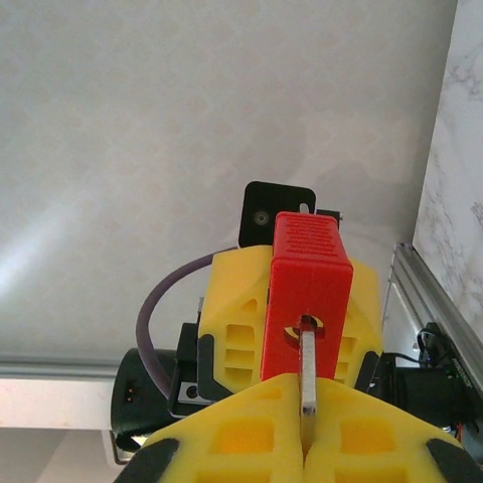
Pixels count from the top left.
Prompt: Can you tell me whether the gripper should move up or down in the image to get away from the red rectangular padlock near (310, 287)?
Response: Down.

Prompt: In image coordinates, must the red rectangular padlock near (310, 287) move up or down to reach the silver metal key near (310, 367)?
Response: Down.

